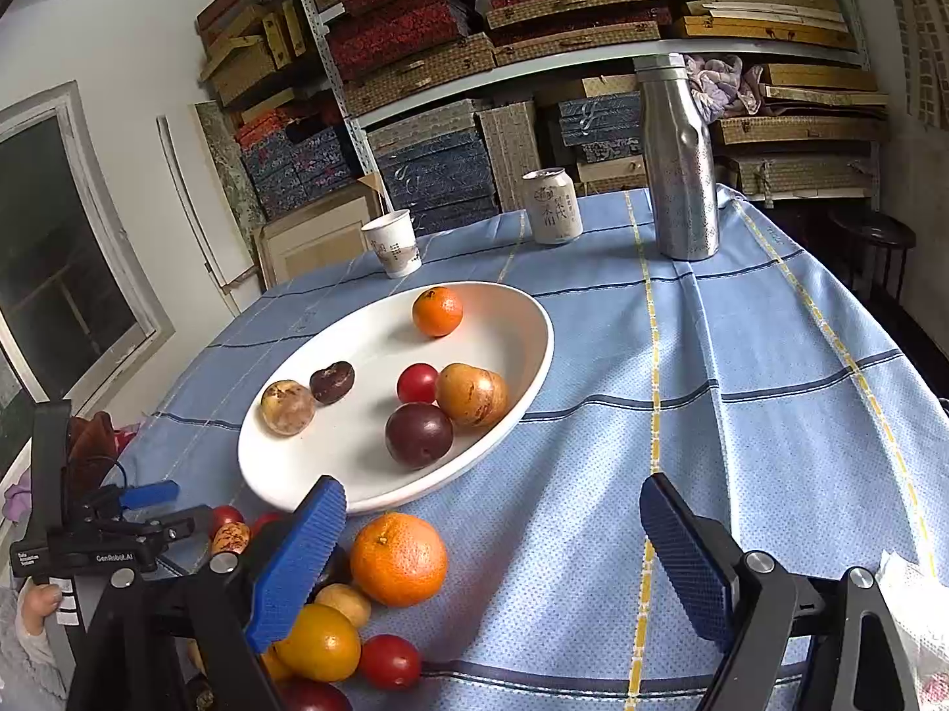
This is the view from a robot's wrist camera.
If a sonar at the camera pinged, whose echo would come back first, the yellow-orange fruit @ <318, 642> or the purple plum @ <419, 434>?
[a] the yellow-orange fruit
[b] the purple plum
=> a
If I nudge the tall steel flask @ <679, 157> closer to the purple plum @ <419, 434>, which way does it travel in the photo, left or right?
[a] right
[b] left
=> b
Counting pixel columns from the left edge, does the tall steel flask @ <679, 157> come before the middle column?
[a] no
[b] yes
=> a
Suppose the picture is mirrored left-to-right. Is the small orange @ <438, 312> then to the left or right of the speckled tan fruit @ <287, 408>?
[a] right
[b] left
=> b
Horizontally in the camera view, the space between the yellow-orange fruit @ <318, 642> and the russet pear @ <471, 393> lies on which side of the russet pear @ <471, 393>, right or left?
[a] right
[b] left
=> b
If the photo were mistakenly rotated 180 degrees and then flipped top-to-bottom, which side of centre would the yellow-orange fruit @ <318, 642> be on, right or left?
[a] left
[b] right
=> b
